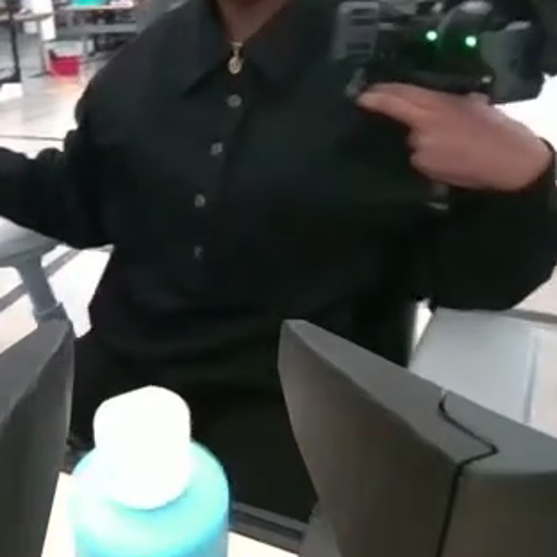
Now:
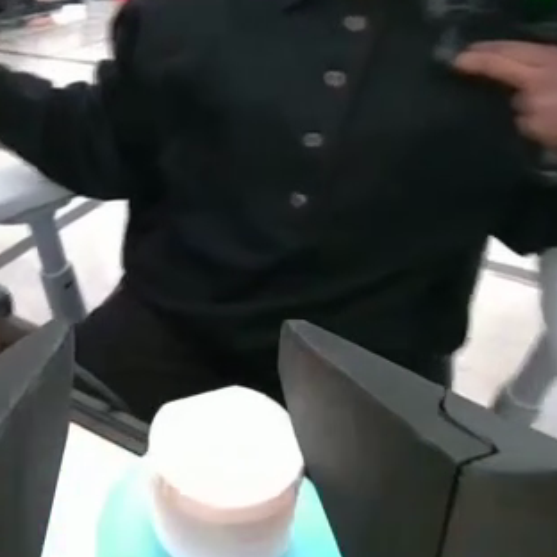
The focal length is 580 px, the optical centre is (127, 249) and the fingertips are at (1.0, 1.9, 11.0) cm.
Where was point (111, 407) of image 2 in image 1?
[77, 445]
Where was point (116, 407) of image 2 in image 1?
[81, 444]
